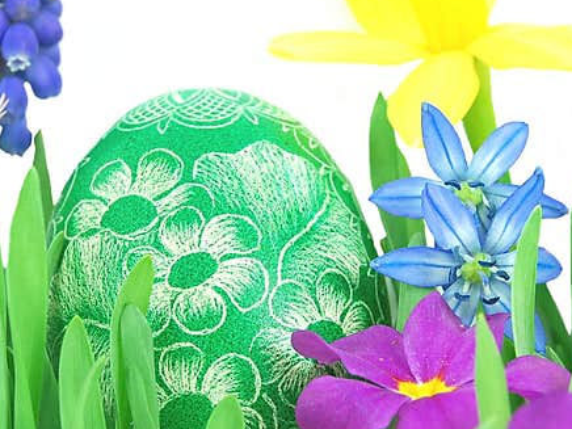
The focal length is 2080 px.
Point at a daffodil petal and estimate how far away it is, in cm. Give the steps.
Location: (343, 47)
Edges: (270, 43), (421, 53)
Span in pixels = √((421 - 270)² + (53 - 43)²) = 151 px
Real span ≈ 2.2 cm
Depth = focal length × real span / span in pixels = 2080 × 2.2 / 151 = 30.3 cm
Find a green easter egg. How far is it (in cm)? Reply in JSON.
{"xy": [219, 263], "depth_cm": 29.0}
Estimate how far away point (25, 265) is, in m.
0.270
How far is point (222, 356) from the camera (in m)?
0.289
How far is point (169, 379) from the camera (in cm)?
29.0
